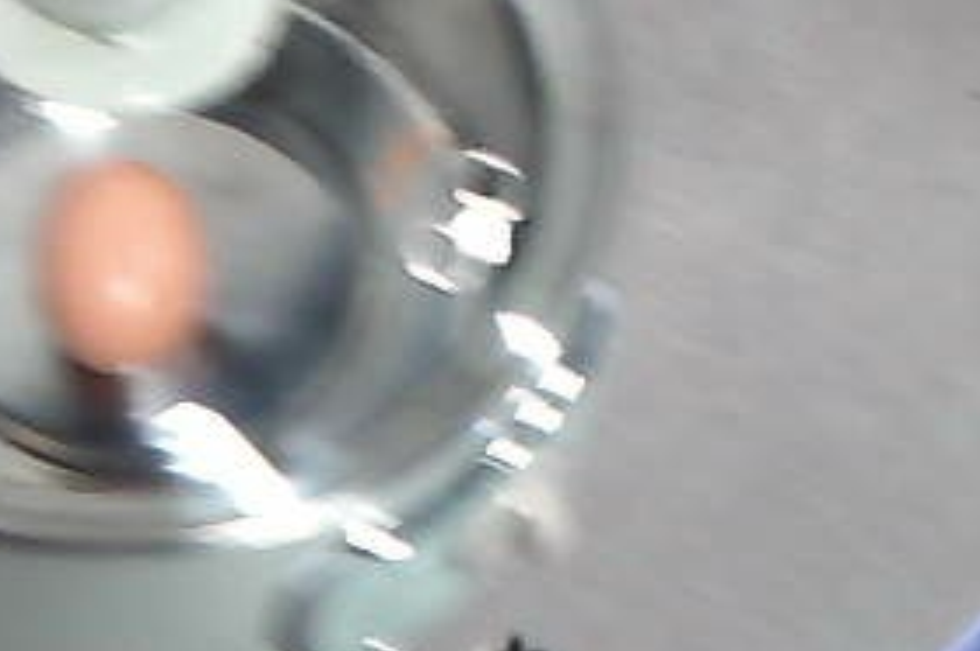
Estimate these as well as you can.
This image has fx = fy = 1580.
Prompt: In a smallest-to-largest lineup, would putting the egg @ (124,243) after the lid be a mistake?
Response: yes

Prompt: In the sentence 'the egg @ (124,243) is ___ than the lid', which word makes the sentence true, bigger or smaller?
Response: smaller

